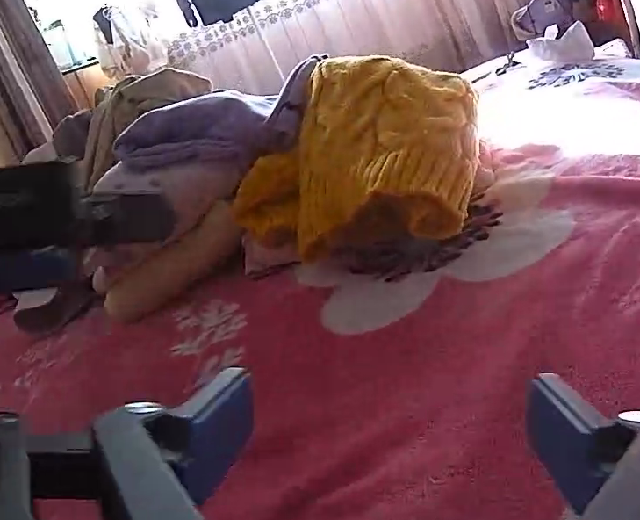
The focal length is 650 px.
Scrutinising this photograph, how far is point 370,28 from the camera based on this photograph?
3187mm

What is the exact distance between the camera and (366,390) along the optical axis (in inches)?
13.13

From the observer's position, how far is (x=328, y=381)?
360 millimetres

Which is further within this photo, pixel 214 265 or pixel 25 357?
pixel 25 357

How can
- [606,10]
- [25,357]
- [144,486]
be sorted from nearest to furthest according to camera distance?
[144,486], [25,357], [606,10]

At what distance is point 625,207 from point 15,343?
72.7 centimetres

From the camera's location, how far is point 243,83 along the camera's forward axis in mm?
3338

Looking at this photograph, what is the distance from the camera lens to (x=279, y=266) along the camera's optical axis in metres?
0.554

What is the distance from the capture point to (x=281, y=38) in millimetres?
3219

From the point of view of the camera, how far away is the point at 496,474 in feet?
0.766

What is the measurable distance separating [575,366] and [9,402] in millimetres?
536

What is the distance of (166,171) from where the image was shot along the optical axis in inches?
22.88

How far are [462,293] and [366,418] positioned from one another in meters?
0.108

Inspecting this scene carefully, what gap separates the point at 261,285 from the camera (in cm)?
54.7

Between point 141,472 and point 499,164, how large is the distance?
1.627ft

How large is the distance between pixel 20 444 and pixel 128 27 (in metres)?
3.405

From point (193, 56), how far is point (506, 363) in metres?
3.266

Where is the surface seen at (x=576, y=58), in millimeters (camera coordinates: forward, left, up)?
(799, -339, 269)

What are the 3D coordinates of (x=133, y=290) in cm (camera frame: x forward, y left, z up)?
(61.5, 18.0, -3.0)

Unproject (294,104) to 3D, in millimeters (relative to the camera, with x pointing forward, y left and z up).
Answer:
(552, 23, 132)

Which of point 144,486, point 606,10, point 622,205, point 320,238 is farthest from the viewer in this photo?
point 606,10

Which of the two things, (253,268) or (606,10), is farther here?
(606,10)

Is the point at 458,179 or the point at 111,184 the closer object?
the point at 458,179
